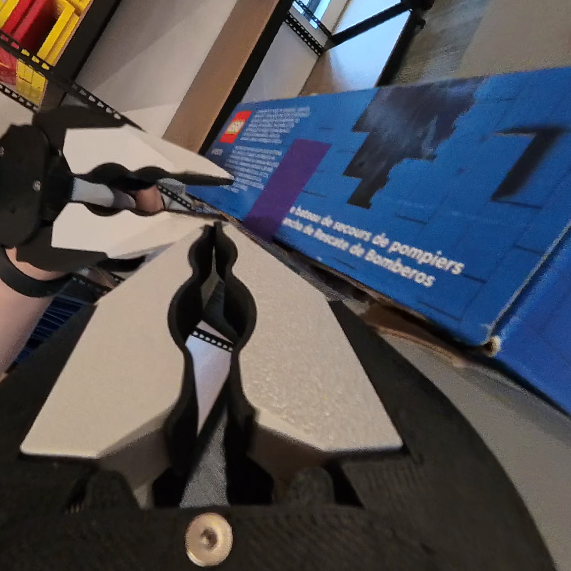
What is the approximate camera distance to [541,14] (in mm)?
448

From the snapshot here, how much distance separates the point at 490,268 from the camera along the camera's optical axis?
0.081 metres

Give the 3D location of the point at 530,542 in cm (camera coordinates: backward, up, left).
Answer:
(-6.2, -3.4, -3.1)

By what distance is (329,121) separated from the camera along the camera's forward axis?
143 mm

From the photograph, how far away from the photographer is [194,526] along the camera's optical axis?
5.3 cm

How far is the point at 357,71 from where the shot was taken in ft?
6.428

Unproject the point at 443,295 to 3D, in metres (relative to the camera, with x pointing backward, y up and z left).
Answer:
(-0.085, -0.002, -0.029)

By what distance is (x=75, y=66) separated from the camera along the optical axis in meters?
1.092

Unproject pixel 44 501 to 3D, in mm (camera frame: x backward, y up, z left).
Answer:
(-54, -31, 35)

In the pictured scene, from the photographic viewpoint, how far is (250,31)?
1.533 m

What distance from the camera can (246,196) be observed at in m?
0.164

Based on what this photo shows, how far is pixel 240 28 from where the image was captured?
166.9 centimetres
